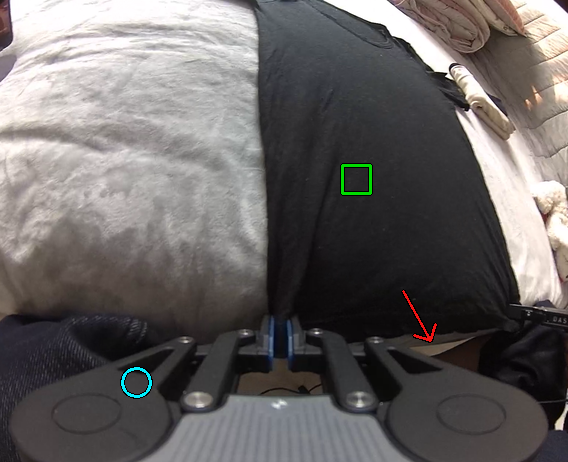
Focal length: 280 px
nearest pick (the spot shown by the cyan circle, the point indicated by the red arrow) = the spot shown by the cyan circle
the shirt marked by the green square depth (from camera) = 22 centimeters
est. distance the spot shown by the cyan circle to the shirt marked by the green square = 20 centimeters
